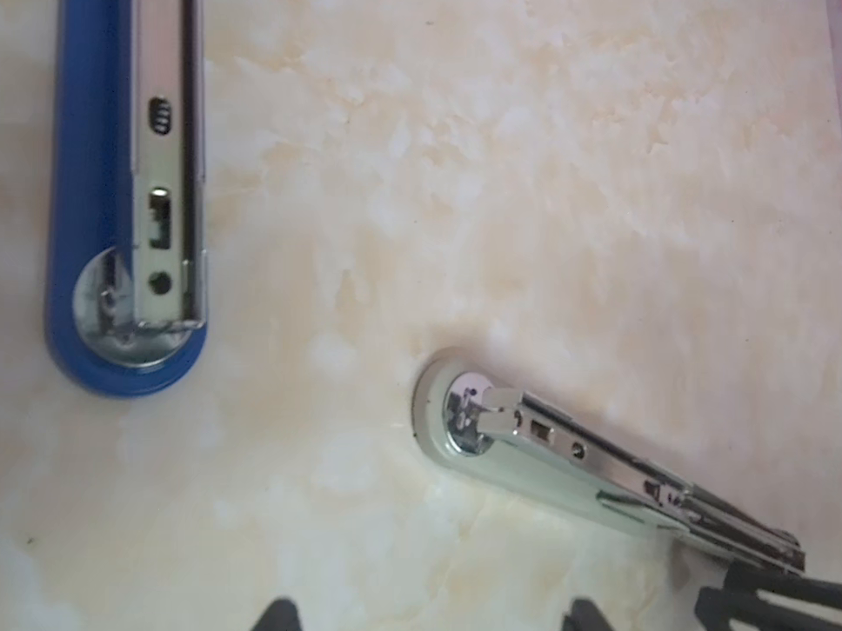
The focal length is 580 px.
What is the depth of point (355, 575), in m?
0.19
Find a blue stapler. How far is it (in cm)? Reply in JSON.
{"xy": [86, 94], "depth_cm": 14.4}
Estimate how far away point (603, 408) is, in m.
0.28
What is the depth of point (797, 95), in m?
0.51
